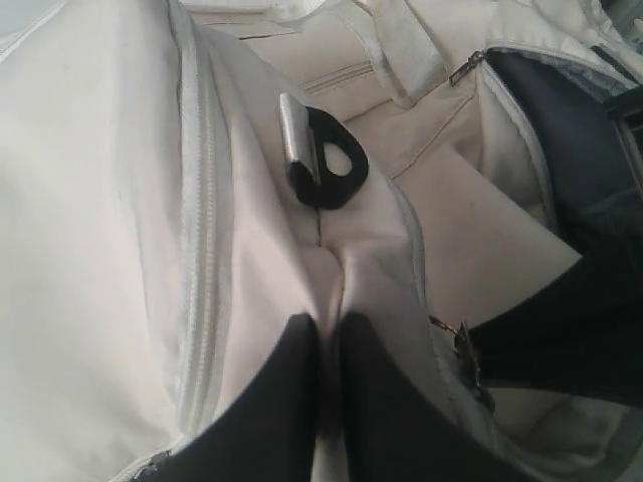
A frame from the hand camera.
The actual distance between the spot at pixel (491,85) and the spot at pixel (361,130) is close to 11 cm.
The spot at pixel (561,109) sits 36 cm from the camera.
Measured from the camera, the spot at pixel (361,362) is 9 cm away.
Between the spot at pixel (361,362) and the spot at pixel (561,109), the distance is 33 cm.
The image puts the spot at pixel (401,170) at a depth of 40 cm.
